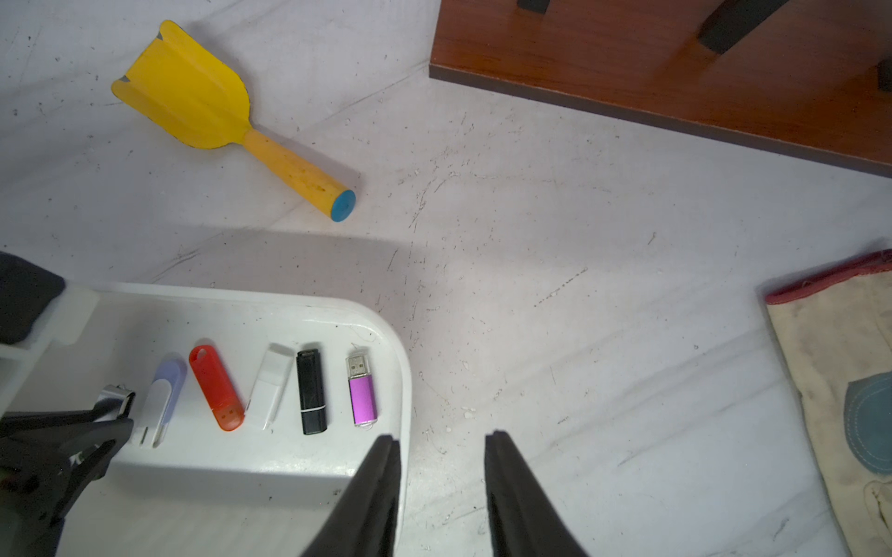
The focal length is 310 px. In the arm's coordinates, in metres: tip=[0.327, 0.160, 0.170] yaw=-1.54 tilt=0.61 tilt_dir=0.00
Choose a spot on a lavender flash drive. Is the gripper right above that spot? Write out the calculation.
Lavender flash drive: pixel (357, 364)
Where the gripper would land: (438, 371)
Gap right in the image ≈ -0.063 m
Gap up in the image ≈ 0.006 m
Image right, in the arm's axes = (cos(yaw), sin(yaw)) = (cos(-1.54), sin(-1.54)) = (0.031, -1.000)
Image up, in the arm's axes = (-sin(yaw), cos(yaw)) = (1.000, 0.031)
Move = gap right * image right + gap up * image up = -0.063 * (0.031, -1.000) + 0.006 * (1.000, 0.031) = (0.004, 0.063) m
Target = tip + move = (0.327, 0.160) + (0.004, 0.063) = (0.331, 0.223) m
Length of the move = sqrt(0.004^2 + 0.063^2) = 0.063 m
Lined up (within 0.02 m)? 0.063 >= 0.02, so no
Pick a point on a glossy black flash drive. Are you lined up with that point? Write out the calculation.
Glossy black flash drive: pixel (314, 422)
Where the gripper would land: (438, 371)
Gap right in the image ≈ -0.093 m
Gap up in the image ≈ -0.033 m
Image right, in the arm's axes = (cos(yaw), sin(yaw)) = (cos(-1.54), sin(-1.54)) = (0.031, -1.000)
Image up, in the arm's axes = (-sin(yaw), cos(yaw)) = (1.000, 0.031)
Move = gap right * image right + gap up * image up = -0.093 * (0.031, -1.000) + (-0.033) * (1.000, 0.031) = (-0.036, 0.092) m
Target = tip + move = (0.327, 0.160) + (-0.036, 0.092) = (0.291, 0.252) m
Length of the move = sqrt((-0.036)^2 + 0.092^2) = 0.099 m
Lined up (within 0.02 m)? 0.099 >= 0.02, so no
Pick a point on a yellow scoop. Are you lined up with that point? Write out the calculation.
Yellow scoop: pixel (178, 84)
Where the gripper would land: (438, 371)
Gap right in the image ≈ -0.213 m
Gap up in the image ≈ 0.213 m
Image right, in the arm's axes = (cos(yaw), sin(yaw)) = (cos(-1.54), sin(-1.54)) = (0.031, -1.000)
Image up, in the arm's axes = (-sin(yaw), cos(yaw)) = (1.000, 0.031)
Move = gap right * image right + gap up * image up = -0.213 * (0.031, -1.000) + 0.213 * (1.000, 0.031) = (0.206, 0.220) m
Target = tip + move = (0.327, 0.160) + (0.206, 0.220) = (0.533, 0.380) m
Length of the move = sqrt(0.206^2 + 0.220^2) = 0.301 m
Lined up (within 0.02 m)? 0.301 >= 0.02, so no
